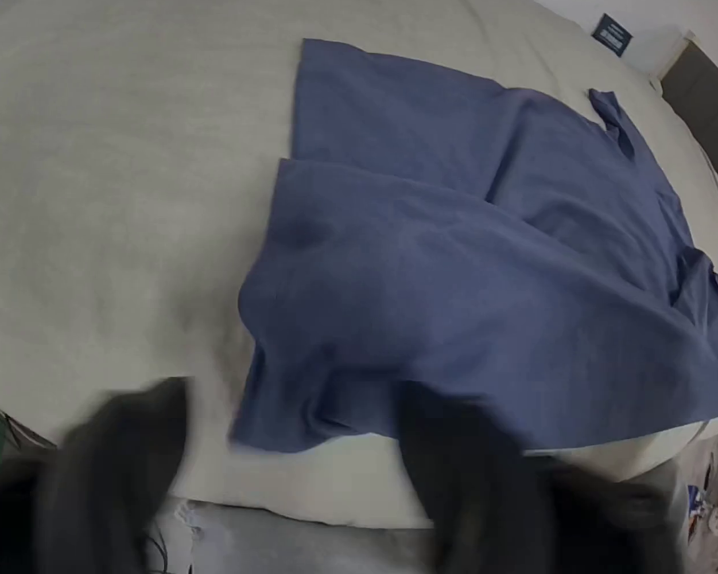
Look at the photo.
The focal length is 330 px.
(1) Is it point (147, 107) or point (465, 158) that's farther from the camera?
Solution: point (465, 158)
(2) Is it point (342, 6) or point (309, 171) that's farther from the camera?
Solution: point (342, 6)
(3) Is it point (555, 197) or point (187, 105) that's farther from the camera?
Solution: point (555, 197)
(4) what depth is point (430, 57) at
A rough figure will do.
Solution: about 280 millimetres
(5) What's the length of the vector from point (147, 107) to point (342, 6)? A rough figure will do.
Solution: about 263 millimetres
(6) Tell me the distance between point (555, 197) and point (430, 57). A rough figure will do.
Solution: about 188 millimetres
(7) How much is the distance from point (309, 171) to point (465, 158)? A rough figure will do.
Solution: about 129 millimetres
